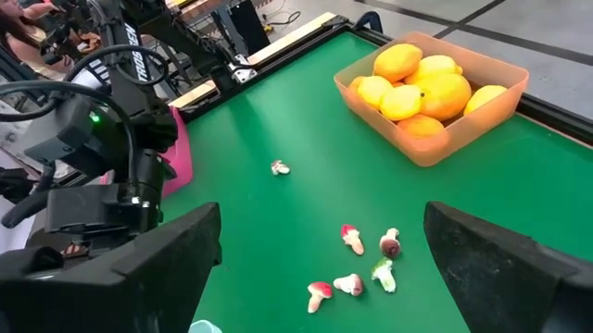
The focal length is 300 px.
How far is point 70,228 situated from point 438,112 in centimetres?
45.5

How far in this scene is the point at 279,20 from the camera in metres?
3.54

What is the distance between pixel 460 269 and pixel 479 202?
34.5cm

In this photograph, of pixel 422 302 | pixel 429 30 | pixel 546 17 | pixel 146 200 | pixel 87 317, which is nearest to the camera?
pixel 87 317

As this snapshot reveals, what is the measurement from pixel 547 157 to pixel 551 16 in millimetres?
2213

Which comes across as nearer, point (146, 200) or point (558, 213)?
point (146, 200)

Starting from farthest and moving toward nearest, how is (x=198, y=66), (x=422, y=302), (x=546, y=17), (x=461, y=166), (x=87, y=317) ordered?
(x=546, y=17), (x=198, y=66), (x=461, y=166), (x=422, y=302), (x=87, y=317)

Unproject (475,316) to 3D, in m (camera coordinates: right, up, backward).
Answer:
(0.049, -0.041, -0.081)

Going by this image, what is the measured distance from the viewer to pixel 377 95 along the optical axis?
0.47 meters

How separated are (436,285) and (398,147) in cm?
20.9

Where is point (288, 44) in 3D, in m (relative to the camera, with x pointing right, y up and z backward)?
(-0.020, 0.359, -0.896)

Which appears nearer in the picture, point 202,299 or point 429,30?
point 202,299

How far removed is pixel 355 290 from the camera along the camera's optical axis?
34.8 centimetres

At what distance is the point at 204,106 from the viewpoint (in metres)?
0.82

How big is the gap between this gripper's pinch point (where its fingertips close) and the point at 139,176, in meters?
0.26

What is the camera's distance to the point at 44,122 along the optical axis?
26.8 centimetres

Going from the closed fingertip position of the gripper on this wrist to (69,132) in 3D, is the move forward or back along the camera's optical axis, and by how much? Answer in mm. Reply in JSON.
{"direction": "forward", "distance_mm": 144}

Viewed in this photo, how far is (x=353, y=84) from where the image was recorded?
54.3cm

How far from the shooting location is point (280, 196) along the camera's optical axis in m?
0.51

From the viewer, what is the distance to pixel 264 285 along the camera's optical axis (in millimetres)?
412

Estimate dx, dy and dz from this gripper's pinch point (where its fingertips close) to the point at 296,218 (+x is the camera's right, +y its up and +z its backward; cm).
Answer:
(-0.8, -6.3, -35.8)

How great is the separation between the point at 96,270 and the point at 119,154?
27.3cm

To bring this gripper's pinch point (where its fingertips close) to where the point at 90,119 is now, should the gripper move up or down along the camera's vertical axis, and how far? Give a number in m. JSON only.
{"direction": "up", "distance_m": 0.059}

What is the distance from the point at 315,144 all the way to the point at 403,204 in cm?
21.1

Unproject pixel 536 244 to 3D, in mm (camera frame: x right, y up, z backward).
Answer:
(58, -19, -72)

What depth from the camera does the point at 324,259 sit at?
1.325 ft

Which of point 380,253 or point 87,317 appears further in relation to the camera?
point 380,253
